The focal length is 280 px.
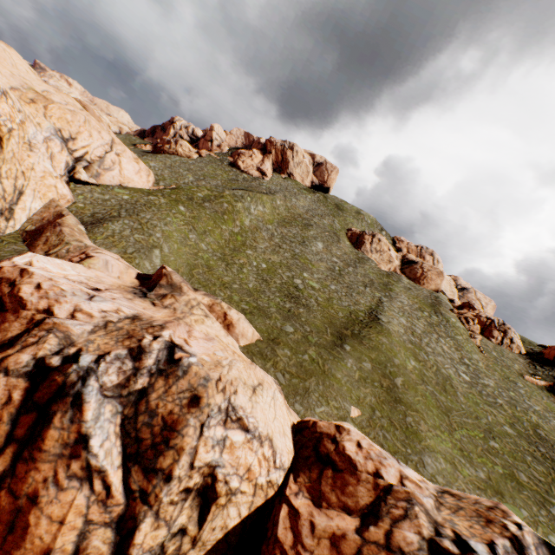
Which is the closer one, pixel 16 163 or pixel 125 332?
pixel 125 332

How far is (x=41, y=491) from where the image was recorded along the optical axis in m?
9.04

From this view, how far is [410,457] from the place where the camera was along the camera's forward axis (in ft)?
64.6

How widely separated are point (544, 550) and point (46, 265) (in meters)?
28.8

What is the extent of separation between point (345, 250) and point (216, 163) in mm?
45121

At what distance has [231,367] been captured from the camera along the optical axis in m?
13.9

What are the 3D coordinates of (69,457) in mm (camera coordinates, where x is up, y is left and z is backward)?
(-6109, 7052, -9422)

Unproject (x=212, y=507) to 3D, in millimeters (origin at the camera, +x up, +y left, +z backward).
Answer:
(-8952, 2546, -10789)

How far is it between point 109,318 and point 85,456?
6.20 metres

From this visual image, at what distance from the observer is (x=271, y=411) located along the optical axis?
1397 centimetres

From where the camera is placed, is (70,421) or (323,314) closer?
(70,421)

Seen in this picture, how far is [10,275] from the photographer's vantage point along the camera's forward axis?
1345 centimetres

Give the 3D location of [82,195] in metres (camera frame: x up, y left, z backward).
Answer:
(9.85, 23.39, -33.34)

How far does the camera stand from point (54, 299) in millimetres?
13227

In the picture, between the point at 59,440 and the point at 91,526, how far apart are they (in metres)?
2.96

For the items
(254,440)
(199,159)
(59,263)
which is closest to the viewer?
(254,440)

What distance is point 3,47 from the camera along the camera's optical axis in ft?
99.1

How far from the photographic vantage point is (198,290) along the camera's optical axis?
2664cm

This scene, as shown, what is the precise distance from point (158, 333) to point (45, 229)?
20.5 metres

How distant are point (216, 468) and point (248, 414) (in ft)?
7.54

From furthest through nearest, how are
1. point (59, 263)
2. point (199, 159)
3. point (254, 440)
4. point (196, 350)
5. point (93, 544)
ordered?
point (199, 159) > point (59, 263) > point (196, 350) > point (254, 440) > point (93, 544)

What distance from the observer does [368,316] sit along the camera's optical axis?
38.1 metres

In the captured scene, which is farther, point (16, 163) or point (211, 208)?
point (211, 208)
